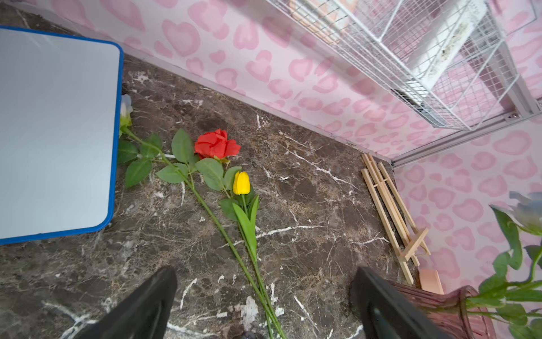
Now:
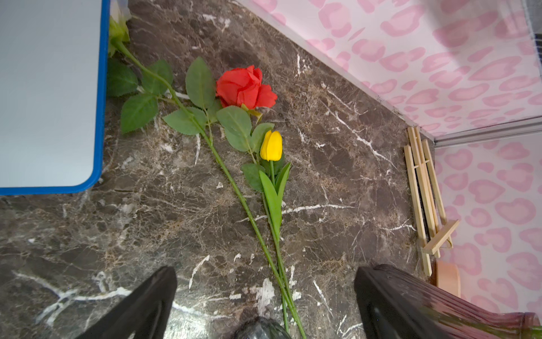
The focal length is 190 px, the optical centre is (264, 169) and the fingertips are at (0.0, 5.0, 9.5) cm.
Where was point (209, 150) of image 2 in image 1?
[192, 193]
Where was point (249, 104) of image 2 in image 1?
[219, 155]
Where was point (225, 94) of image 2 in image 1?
[201, 150]
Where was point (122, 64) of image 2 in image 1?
[126, 141]
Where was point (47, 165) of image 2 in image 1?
[72, 213]
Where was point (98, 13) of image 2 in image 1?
[112, 114]
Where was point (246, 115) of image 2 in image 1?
[217, 163]
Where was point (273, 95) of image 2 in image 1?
[237, 146]
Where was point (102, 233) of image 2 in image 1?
[110, 265]
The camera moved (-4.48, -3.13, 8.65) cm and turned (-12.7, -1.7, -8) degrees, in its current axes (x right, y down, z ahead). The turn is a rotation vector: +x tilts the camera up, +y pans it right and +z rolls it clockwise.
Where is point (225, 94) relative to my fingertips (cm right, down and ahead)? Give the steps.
Match in image 1: (201, 150)
Lens distortion: small
With the camera's turn undone = (201, 150) rotated by (12.7, 1.7, 8) degrees = (210, 97)
Disparity in x = 210 - 225 = -15 px
Pixels from centre = 210 - 264 = -54 px
Depth = (focal length * move right - pixels from centre * move ahead) / disparity = (190 * (-4.48) - (-54) * 8.65) / (-15) = (-851.2 - (-467.1)) / (-15) = -384.1 / (-15) = 25.6 cm
Right of the camera ~ -5.3 cm
Down from the camera ~ -9.4 cm
From the fingertips = (right, down, depth) - fingertips = (-5.3, -9.4, 25.6) - (0.0, 5.0, 9.5) = (-5.3, -14.4, 16.1) cm
Would closing now pinch that exact spot? no
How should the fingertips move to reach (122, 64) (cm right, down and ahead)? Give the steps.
Match in image 1: (126, 141)
Lens distortion: small, but non-square pixels can throw off triangulation
Estimated depth ~ 22.5 cm
Right of the camera ~ -16.9 cm
Down from the camera ~ -11.6 cm
From the fingertips = (right, down, depth) - fingertips = (-16.9, -11.6, 22.5) - (0.0, 5.0, 9.5) = (-16.9, -16.6, 13.0) cm
Would closing now pinch that exact spot? no
